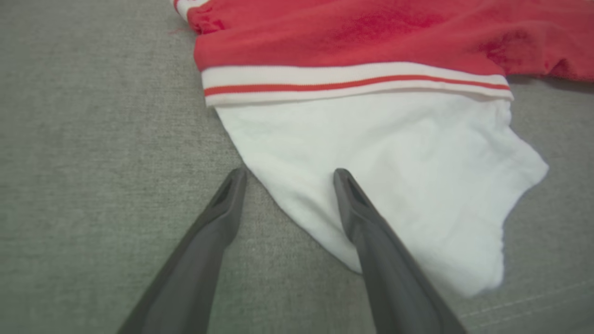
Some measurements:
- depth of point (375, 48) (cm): 13.7
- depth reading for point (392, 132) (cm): 12.6
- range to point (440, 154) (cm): 12.4
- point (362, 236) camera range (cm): 7.4
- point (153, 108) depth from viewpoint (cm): 11.3
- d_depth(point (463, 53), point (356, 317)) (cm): 4.0
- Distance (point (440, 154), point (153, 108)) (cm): 15.4
